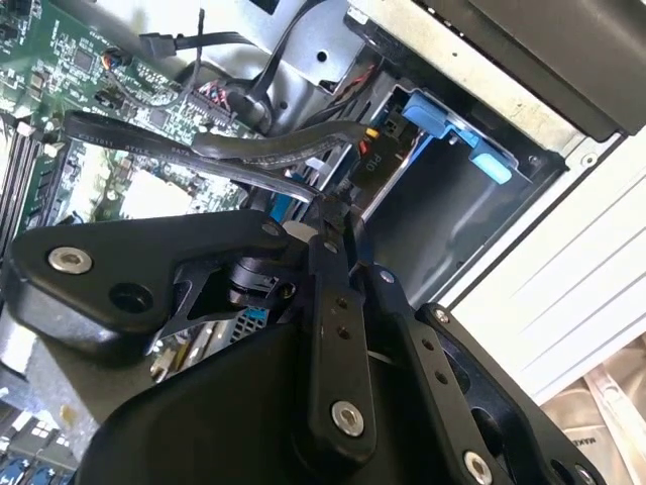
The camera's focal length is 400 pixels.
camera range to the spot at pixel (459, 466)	0.062 m
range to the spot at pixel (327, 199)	0.147 m
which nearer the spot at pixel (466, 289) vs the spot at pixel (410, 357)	the spot at pixel (410, 357)
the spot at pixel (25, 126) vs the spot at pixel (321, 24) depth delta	0.093 m
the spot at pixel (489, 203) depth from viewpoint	0.187 m
